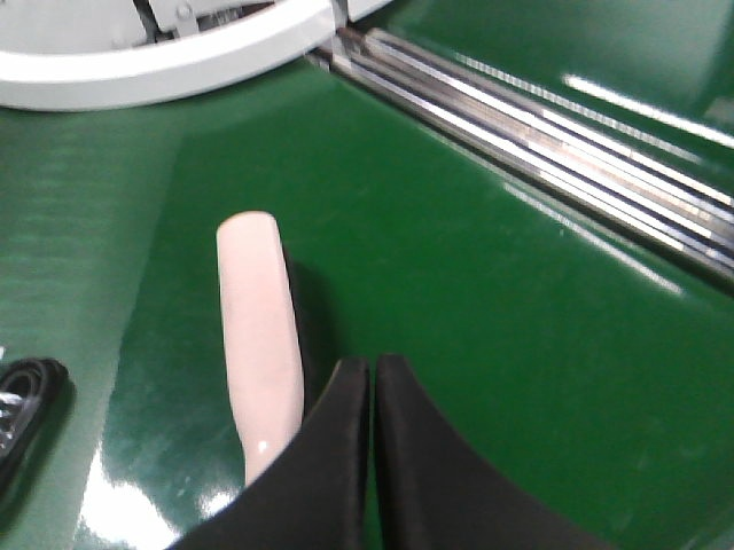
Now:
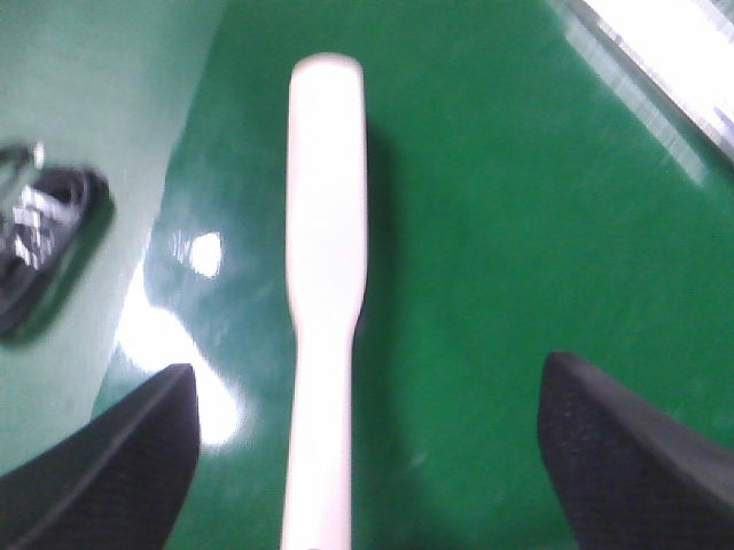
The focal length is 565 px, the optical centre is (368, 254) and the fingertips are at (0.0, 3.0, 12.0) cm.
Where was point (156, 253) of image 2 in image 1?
[114, 426]
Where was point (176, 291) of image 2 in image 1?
[136, 458]
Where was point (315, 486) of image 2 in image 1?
out of view
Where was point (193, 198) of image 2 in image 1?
[146, 368]
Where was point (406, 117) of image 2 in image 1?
[330, 251]
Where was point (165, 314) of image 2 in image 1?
[127, 482]
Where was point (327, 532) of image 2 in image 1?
out of view
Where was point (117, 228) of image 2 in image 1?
[77, 410]
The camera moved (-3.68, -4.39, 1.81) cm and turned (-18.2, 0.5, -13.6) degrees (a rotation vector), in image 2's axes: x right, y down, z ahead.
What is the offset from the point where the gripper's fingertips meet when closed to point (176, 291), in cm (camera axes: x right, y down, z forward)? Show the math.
Match in image 1: (136, 458)
Lens distortion: small
Without the rotation = (136, 458) rotated by (18.2, -0.5, 13.6) degrees = (122, 215)
Shift in y = 215 - 291 = -76 px
Pixels from centre = 215 - 254 = -39 px
Depth = (focal length * move down - pixels from centre * move ahead) / shift = (565 * (-4.39) - (-39) * 1.81) / (-76) = (-2480.35 - (-70.59)) / (-76) = -2409.76 / (-76) = 31.7 cm
Right of the camera = (x - centre x) * depth / focal length = (176 - 368) * 31.7 / 565 = -10.8 cm
Down from the camera = (y - centre y) * depth / focal length = (291 - 254) * 31.7 / 565 = 2.1 cm
From the fingertips = (right, down, depth) - fingertips = (-10.8, 2.1, 31.7) - (0.0, 3.0, 12.0) = (-10.8, -0.9, 19.7) cm
Is that point where the fingertips would close? no
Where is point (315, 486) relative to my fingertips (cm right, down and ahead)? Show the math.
Match in image 1: out of view, so can't triangulate
Depth by eye ~ 20.6 cm
Right of the camera = (x - centre x) * depth / focal length = (315 - 368) * 20.6 / 565 = -1.9 cm
Down from the camera = (y - centre y) * depth / focal length = (486 - 254) * 20.6 / 565 = 8.5 cm
From the fingertips = (right, down, depth) - fingertips = (-1.9, 8.5, 20.6) - (0.0, 3.0, 12.0) = (-1.9, 5.5, 8.6) cm
Is that point where the fingertips would close? no
